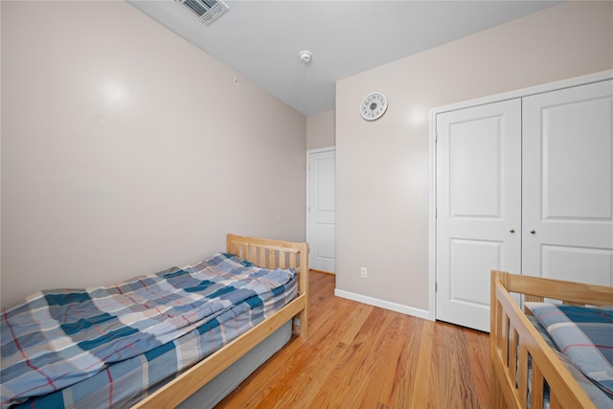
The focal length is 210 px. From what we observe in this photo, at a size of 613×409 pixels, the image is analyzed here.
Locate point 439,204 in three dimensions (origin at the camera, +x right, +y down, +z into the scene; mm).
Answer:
(1211, 0, 1932)

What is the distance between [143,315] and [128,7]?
7.00 ft

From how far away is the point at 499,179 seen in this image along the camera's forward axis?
5.60 ft

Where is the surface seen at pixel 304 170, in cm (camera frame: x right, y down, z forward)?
(-4, -56, 346)

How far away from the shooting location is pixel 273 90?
2727 millimetres

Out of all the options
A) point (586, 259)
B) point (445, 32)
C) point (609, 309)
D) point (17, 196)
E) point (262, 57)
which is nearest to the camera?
point (609, 309)

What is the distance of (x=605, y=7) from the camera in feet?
4.67

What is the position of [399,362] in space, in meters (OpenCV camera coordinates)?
(0.64, 1.09, 1.45)

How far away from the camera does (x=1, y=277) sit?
112 centimetres

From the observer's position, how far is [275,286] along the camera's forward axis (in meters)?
1.48

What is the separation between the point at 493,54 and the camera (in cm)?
174

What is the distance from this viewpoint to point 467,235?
5.98 feet

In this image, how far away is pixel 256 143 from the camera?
2.59m

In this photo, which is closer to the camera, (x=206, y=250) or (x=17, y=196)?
(x=17, y=196)

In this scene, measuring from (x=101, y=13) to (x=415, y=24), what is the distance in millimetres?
2304

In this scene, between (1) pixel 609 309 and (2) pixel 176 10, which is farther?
(2) pixel 176 10

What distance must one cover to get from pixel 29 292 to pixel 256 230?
1696mm

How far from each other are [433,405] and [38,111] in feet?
9.09

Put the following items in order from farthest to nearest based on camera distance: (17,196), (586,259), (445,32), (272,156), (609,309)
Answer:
(272,156) → (445,32) → (586,259) → (17,196) → (609,309)

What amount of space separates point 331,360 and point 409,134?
2.05 meters

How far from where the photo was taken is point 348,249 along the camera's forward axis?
2.43 meters

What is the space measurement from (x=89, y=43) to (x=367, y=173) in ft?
7.88
